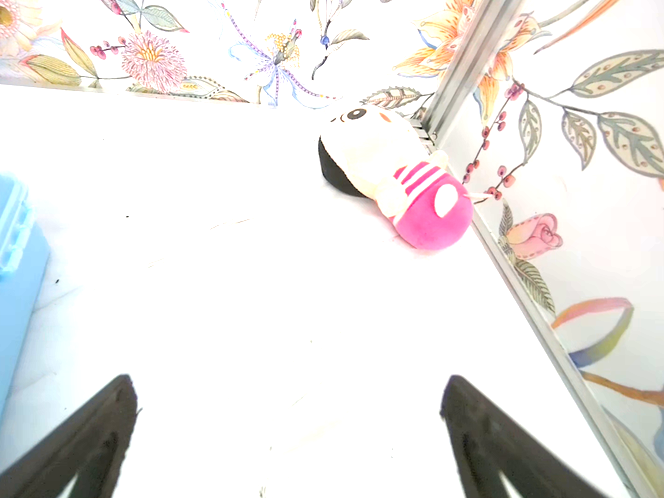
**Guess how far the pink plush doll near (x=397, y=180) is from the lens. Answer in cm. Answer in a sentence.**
From the viewpoint of this photo, the pink plush doll near (x=397, y=180) is 31.5 centimeters away.

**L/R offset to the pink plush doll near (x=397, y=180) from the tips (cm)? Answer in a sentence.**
I need to move sideways to line up with the pink plush doll near (x=397, y=180), and the move is 11.6 centimeters right.

